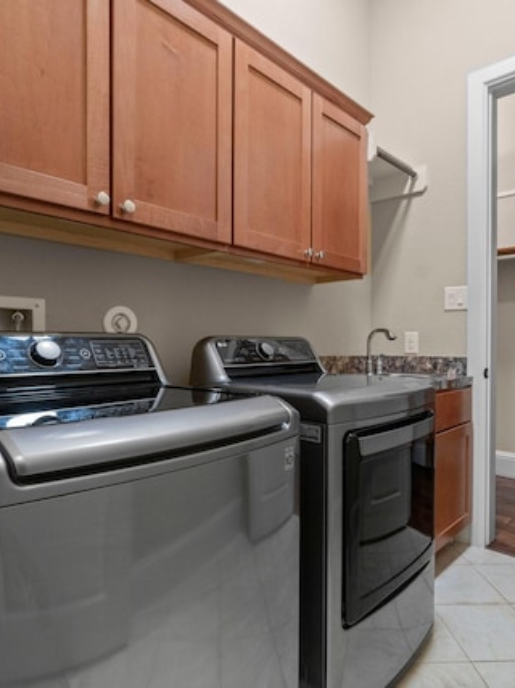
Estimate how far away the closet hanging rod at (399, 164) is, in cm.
251.0
